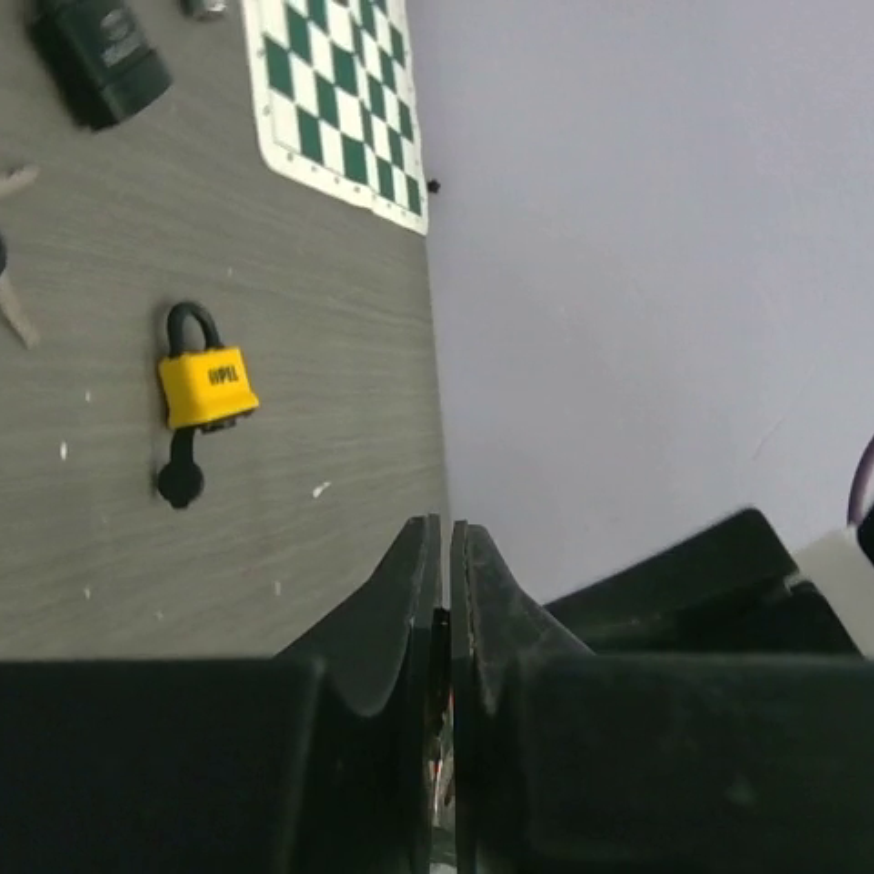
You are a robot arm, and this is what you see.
Input: Would it be wrong to say the yellow padlock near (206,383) is in the right half of the picture?
(A) no
(B) yes
Output: B
Input: Pushing the thin key blade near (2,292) from its right side in the image, would it travel toward the middle or the edge of the photo?
(A) the middle
(B) the edge
Output: B
Input: A mislabeled point sits on the yellow padlock although it was supposed to mark the thin key blade. Is the mistake an offset to the left or right?
(A) right
(B) left
Output: A
